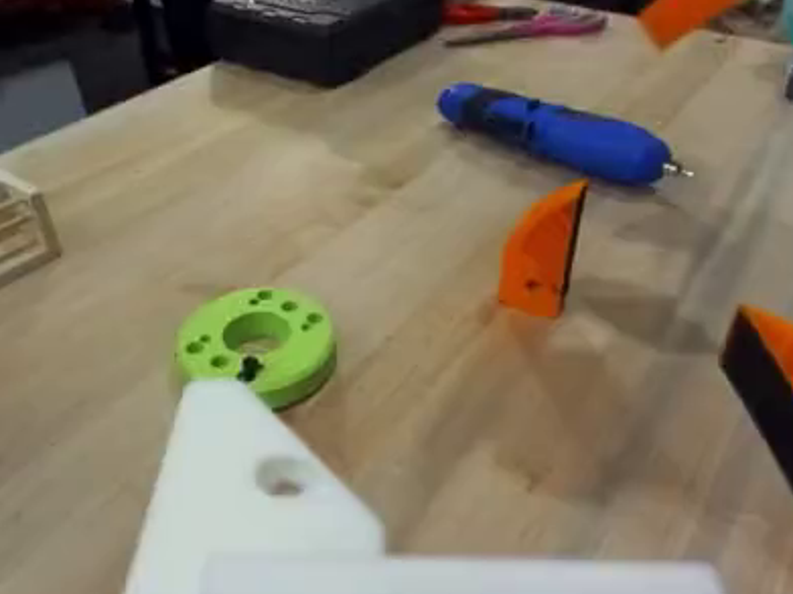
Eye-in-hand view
Query: How much jaw opening does the screwdriver seen at (556, 130) require? Reply in plain English.
Result: Around 4.4 centimeters across.
Query: Please tell me how long the screwdriver seen at (556, 130) is. Reply in plain English.
Result: My estimate is 21.4 centimeters.
Query: I'd like the distance from the camera to the holder seen at (207, 349). Reply in plain English.
Result: It's roughly 40.4 centimeters from the lens.
